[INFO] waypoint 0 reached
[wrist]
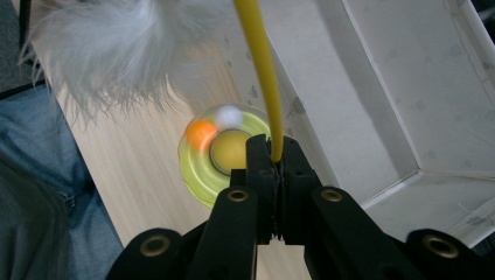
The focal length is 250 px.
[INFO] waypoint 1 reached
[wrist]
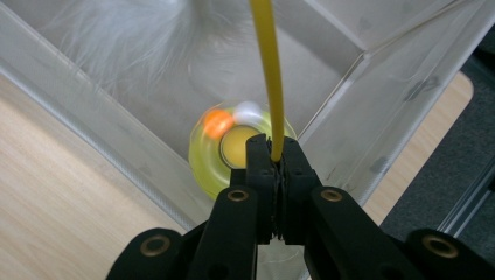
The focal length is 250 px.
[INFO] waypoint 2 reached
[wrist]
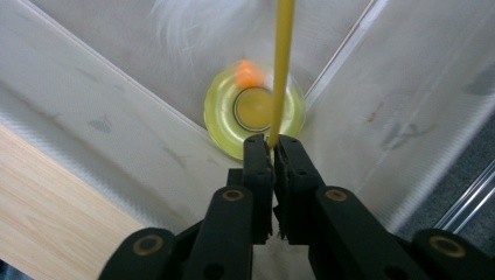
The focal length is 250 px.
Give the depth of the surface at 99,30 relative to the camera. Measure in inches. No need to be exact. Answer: 10 inches.
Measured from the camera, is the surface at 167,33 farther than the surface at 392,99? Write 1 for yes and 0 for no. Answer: 1
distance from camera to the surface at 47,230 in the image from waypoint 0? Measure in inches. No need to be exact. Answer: 14 inches.
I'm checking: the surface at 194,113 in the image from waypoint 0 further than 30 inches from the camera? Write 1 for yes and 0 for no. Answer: 0
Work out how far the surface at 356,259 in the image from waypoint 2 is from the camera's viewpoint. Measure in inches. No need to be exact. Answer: 2 inches.
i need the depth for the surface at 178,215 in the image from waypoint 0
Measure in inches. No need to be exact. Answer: 16 inches.
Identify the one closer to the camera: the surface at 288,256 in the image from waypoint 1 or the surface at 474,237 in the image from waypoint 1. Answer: The surface at 288,256 in the image from waypoint 1.
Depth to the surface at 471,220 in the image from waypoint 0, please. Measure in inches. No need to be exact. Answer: 12 inches.
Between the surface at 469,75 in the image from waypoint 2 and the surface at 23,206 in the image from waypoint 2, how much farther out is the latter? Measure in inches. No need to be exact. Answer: 8 inches.
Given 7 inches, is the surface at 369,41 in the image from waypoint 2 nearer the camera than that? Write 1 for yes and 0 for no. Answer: 0
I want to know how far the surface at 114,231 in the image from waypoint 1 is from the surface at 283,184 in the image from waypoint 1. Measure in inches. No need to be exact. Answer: 12 inches.
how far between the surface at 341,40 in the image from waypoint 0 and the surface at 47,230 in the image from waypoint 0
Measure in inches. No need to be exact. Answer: 23 inches.
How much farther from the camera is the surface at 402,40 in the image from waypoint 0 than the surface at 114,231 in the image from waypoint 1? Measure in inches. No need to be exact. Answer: 4 inches.
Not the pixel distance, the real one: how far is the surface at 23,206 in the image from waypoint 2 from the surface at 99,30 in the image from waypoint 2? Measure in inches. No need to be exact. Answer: 9 inches.
